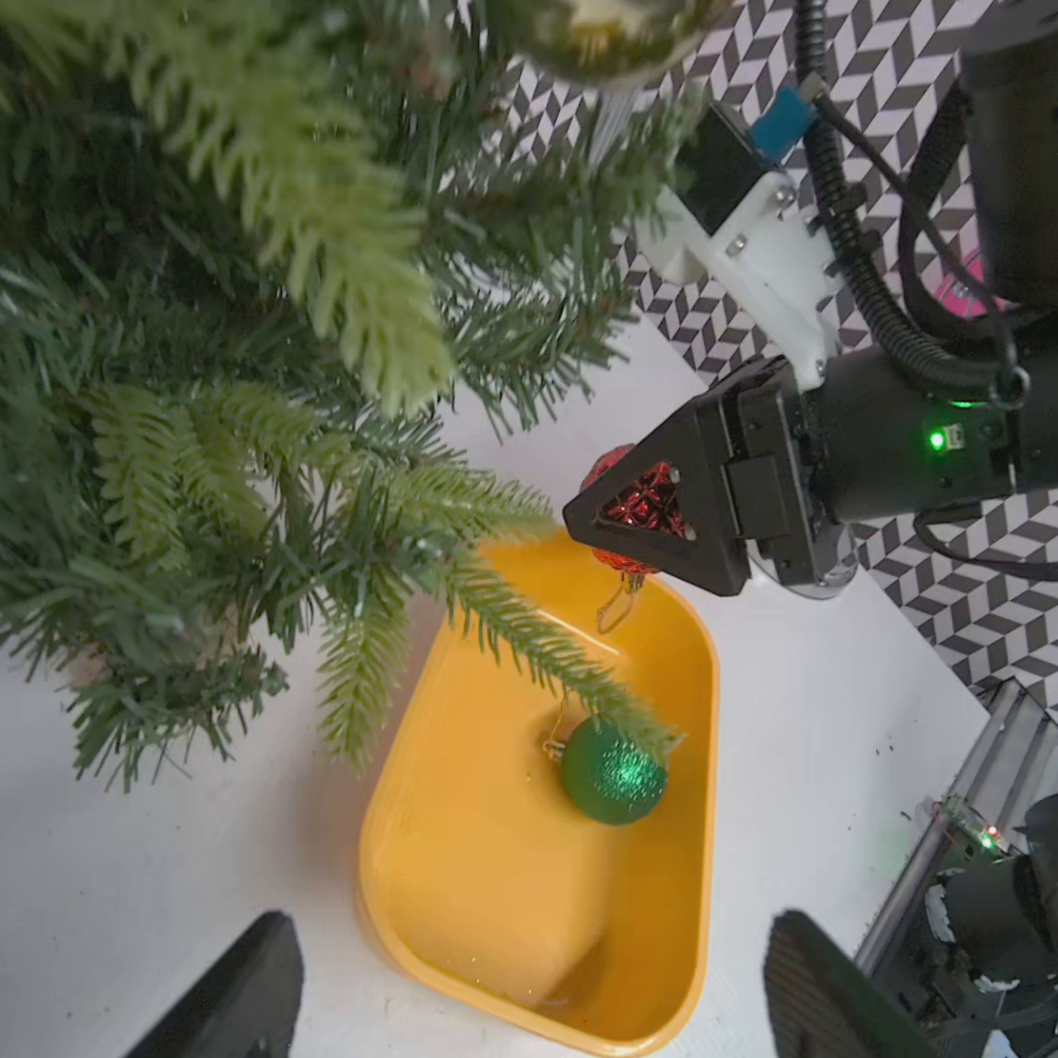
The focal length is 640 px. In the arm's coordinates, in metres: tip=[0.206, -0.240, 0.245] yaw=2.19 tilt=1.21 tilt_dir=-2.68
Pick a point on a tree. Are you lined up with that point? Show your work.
Tree: at (27, 269)
Where the gripper would land if lowered straight down: (255, 1053)
Gap right in the picture ≈ -0.093 m
Gap up in the picture ≈ 0.085 m
Picture right, in the arm's axes = (cos(yaw), sin(yaw)) = (cos(2.19), sin(2.19)) = (-0.580, 0.814)
Picture up, in the arm's axes = (-sin(yaw), cos(yaw)) = (-0.814, -0.580)
Move = gap right × picture right + gap up × picture up = -0.093 × (-0.580, 0.814) + 0.085 × (-0.814, -0.580) = (-0.015, -0.125) m
Target = tip + move = (0.206, -0.240) + (-0.015, -0.125) = (0.191, -0.365) m
Length of the move = √((-0.015)² + (-0.125)²) = 0.126 m
Lined up (within 0.02 m)? 0.126 ≥ 0.02, so no
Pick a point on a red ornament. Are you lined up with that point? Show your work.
Red ornament: at (643, 507)
Where the gripper would land if lowered straight down: (255, 1053)
Gap right in the picture ≈ 0.090 m
Gap up in the picture ≈ 0.153 m
Picture right, in the arm's axes = (cos(yaw), sin(yaw)) = (cos(2.19), sin(2.19)) = (-0.580, 0.814)
Picture up, in the arm's axes = (-sin(yaw), cos(yaw)) = (-0.814, -0.580)
Move = gap right × picture right + gap up × picture up = 0.090 × (-0.580, 0.814) + 0.153 × (-0.814, -0.580) = (-0.177, -0.015) m
Target = tip + move = (0.206, -0.240) + (-0.177, -0.015) = (0.029, -0.255) m
Length of the move = √((-0.177)² + (-0.015)²) = 0.178 m
Lined up (within 0.02 m)? 0.178 ≥ 0.02, so no
